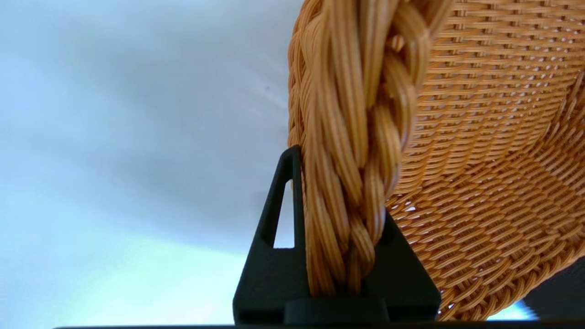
Determine the additional camera distance of the spot at pixel x=222, y=230 over the spot at pixel x=180, y=110.
[A] 126 millimeters
[B] 50 millimeters
[C] 80 millimeters
[B]
Determine the additional camera distance of the spot at pixel x=180, y=291 over the spot at pixel x=167, y=220.
[A] 21 millimeters
[B] 32 millimeters
[B]
Determine the additional camera distance of the spot at pixel x=132, y=268 over the spot at pixel x=20, y=256.
[A] 133 millimeters
[B] 271 millimeters
[C] 65 millimeters
[D] 32 millimeters
[D]
Report the point-to-point distance between the spot at pixel x=180, y=291 and the spot at pixel x=132, y=268.
[A] 64 millimeters
[B] 43 millimeters
[B]
How much distance separates the camera from the spot at pixel x=205, y=243?
[A] 216 millimeters
[B] 108 millimeters
[A]
Distance, the spot at pixel x=222, y=230 to the spot at pixel x=20, y=256?
[A] 116 millimeters
[B] 24 millimeters
[C] 53 millimeters
[D] 11 millimeters
[A]
Work out how far the spot at pixel x=205, y=243 is from the spot at pixel x=180, y=110.
[A] 46 millimeters
[B] 101 millimeters
[B]
